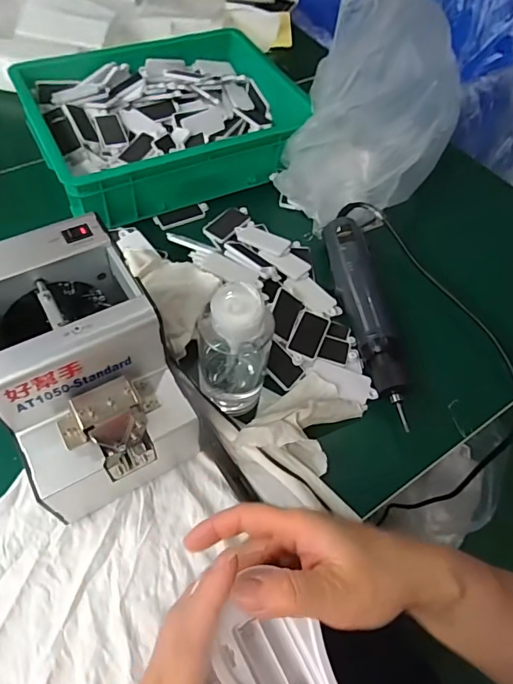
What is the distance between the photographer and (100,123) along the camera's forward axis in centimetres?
59.4

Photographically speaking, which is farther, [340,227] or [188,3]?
[188,3]

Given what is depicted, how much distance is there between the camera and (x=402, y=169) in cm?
54.4

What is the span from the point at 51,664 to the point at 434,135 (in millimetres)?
612

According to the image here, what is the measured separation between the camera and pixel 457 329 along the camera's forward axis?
0.494m

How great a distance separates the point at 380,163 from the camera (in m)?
0.548

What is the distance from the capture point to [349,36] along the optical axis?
47.3cm

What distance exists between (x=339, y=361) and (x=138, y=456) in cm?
22.5

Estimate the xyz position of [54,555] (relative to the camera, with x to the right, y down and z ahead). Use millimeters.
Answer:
(-162, 171, 353)

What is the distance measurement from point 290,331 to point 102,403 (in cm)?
22.2

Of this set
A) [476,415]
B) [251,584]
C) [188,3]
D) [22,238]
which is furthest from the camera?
[188,3]

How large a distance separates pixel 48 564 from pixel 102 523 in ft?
0.159

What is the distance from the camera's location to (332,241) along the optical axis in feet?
1.755

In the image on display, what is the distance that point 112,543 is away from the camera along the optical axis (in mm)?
361

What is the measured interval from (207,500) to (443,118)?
1.553 ft

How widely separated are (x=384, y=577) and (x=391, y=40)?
19.22 inches

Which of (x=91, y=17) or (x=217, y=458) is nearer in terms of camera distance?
(x=217, y=458)

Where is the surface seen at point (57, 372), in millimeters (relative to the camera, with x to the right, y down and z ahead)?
(-134, 21, 300)

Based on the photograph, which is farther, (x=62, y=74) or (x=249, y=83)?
(x=249, y=83)

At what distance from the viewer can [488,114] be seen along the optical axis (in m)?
0.817

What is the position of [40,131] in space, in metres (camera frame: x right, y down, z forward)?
(-0.248, -0.241, 0.522)

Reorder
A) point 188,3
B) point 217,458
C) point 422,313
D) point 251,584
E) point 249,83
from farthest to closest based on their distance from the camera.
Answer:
1. point 188,3
2. point 249,83
3. point 422,313
4. point 217,458
5. point 251,584

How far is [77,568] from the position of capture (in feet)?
1.148
